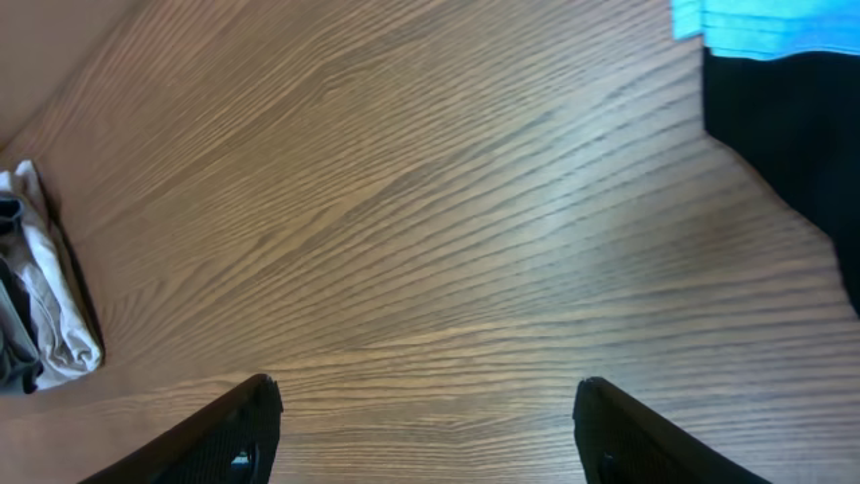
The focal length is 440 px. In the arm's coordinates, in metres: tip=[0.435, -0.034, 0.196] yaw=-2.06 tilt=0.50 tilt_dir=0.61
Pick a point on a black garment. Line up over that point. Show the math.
Black garment: pixel (781, 102)
Spot straight below the gripper: (568, 236)
Offset right in the picture ~ 0.093 m
Offset up in the picture ~ 0.076 m
Picture right, in the arm's axes = (cos(yaw), sin(yaw)) = (cos(-2.06), sin(-2.06)) = (-0.470, -0.883)
Picture up, in the arm's axes = (-sin(yaw), cos(yaw)) = (0.883, -0.470)
Move = offset right * picture right + offset up * picture up = 0.093 * (-0.470, -0.883) + 0.076 * (0.883, -0.470) = (0.023, -0.118) m
Goal = tip + move = (0.435, -0.034) + (0.023, -0.118) = (0.458, -0.152) m
Length of the move = sqrt(0.023**2 + (-0.118)**2) = 0.120 m
Lined up already (within 0.02 m)? 0.120 >= 0.02, so no
